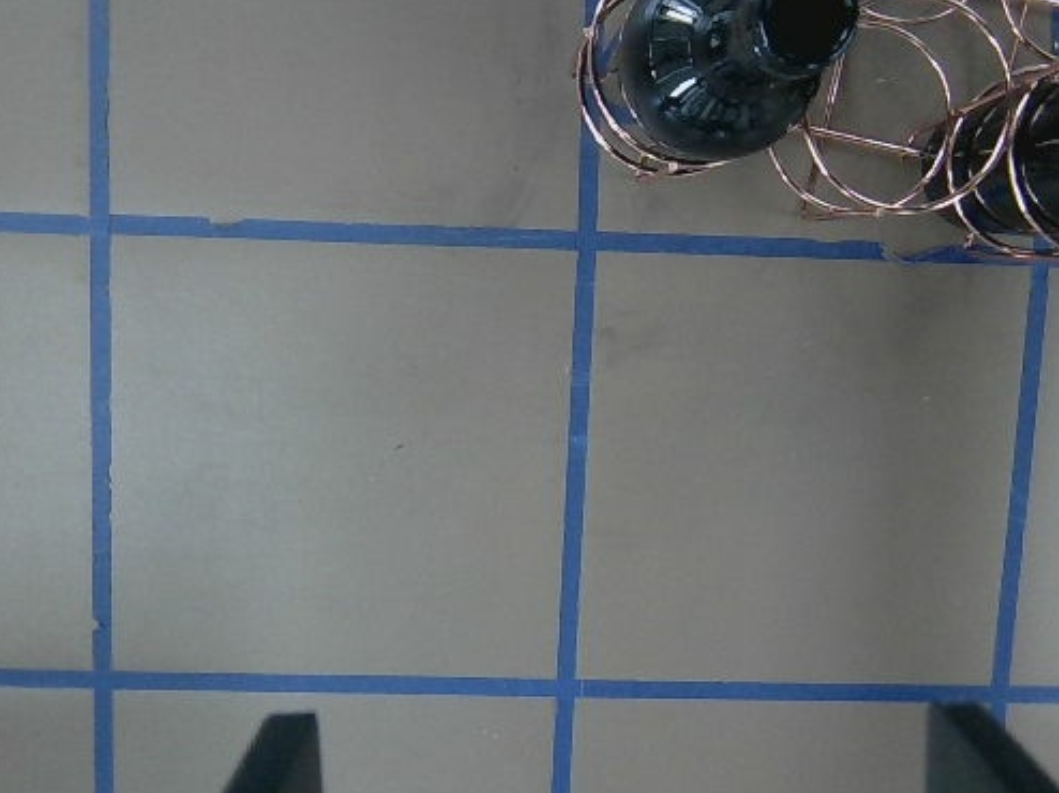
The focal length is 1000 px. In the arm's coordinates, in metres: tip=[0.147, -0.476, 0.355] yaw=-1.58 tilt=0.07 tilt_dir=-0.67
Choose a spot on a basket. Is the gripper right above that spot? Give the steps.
Basket: pixel (858, 148)
Spot straight below the gripper: (539, 436)
Offset right in the picture ≈ 0.165 m
Offset up in the picture ≈ 0.143 m
Picture right, in the arm's axes = (cos(yaw), sin(yaw)) = (cos(-1.58), sin(-1.58)) = (-0.009, -1.000)
Picture up, in the arm's axes = (-sin(yaw), cos(yaw)) = (1.000, -0.009)
Move = offset right × picture right + offset up × picture up = 0.165 × (-0.009, -1.000) + 0.143 × (1.000, -0.009) = (0.142, -0.166) m
New position = tip + move = (0.147, -0.476) + (0.142, -0.166) = (0.289, -0.642) m
Distance to move = √(0.142² + (-0.166)²) = 0.218 m
Lined up (within 0.02 m)? 0.218 ≥ 0.02, so no
